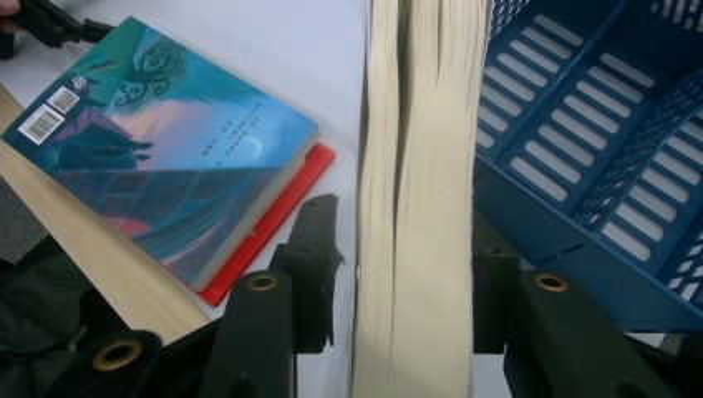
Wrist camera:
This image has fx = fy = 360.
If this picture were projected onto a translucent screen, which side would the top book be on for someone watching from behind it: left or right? right
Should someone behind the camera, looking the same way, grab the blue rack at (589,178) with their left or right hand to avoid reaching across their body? right
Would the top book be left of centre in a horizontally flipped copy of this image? no
